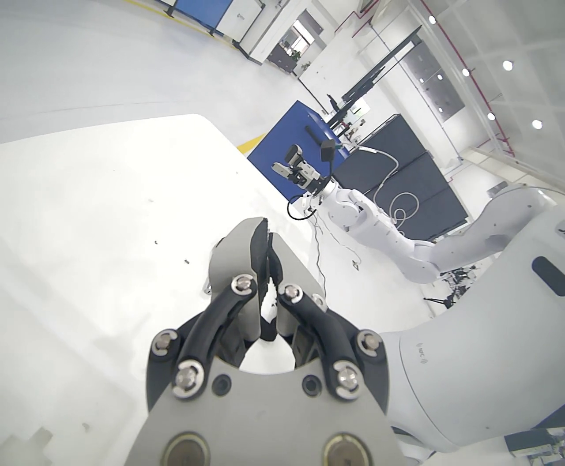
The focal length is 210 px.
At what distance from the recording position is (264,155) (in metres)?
1.259

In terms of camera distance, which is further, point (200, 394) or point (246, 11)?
point (246, 11)

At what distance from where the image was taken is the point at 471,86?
4891 millimetres

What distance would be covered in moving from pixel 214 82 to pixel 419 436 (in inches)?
140.83

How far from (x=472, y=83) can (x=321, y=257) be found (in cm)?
673.8

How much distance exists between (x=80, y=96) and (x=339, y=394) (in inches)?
72.29

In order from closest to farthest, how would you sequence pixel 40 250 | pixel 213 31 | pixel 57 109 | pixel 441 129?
1. pixel 40 250
2. pixel 57 109
3. pixel 213 31
4. pixel 441 129

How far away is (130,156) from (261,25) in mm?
6123

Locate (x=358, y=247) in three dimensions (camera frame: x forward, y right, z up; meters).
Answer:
(3.106, 1.305, -0.175)

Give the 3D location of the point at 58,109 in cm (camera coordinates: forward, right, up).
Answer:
(102.4, -113.4, 67.9)

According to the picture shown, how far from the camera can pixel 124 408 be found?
211 millimetres

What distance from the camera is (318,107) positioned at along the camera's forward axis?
6.026 meters

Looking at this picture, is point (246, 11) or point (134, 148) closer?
point (134, 148)

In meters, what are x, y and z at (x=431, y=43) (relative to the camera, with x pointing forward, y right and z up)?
(4.734, 4.027, 4.784)

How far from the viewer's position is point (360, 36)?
538.6 cm

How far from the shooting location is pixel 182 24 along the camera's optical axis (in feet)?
10.765

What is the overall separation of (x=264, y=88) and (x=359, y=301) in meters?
4.650

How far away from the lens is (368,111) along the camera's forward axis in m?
5.817

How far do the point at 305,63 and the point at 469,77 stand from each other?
435.1 cm

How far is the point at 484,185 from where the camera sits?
5633mm

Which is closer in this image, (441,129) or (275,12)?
(275,12)

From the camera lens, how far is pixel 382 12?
4764 mm

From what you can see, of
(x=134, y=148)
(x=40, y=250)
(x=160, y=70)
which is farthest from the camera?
(x=160, y=70)
